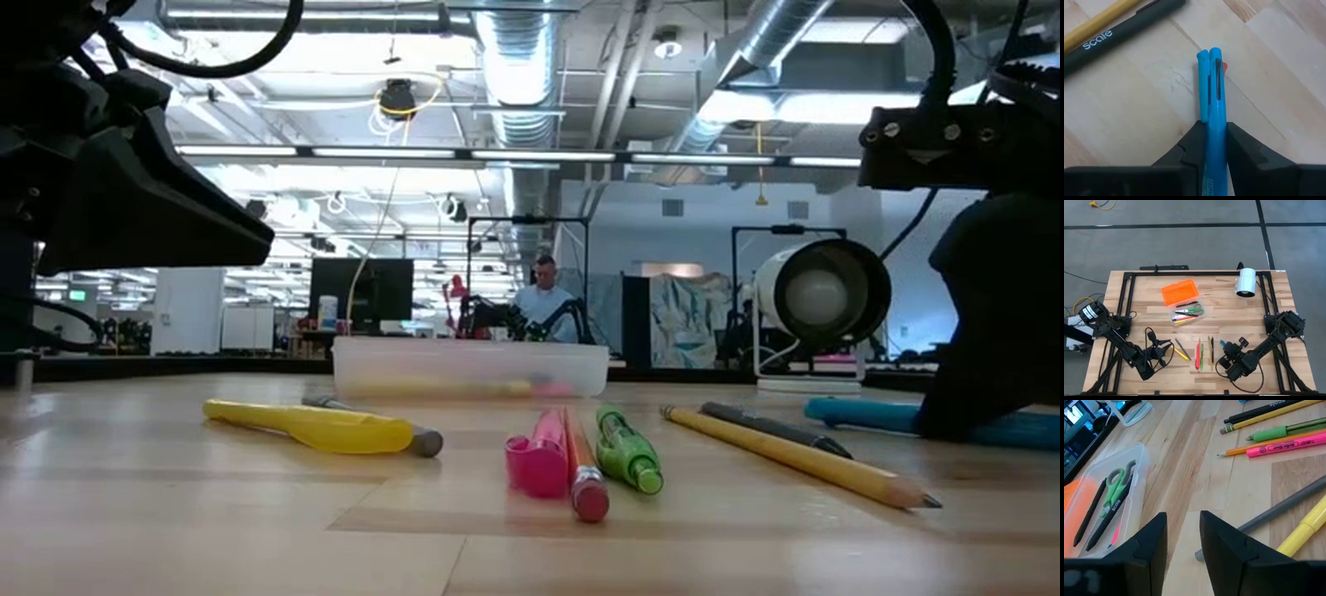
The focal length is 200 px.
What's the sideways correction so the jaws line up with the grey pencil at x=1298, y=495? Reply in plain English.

The horizontal offset in the image from the tool tip to the grey pencil at x=1298, y=495 is 98 mm right.

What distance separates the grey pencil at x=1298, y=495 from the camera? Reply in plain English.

The camera depth at the grey pencil at x=1298, y=495 is 164 mm.

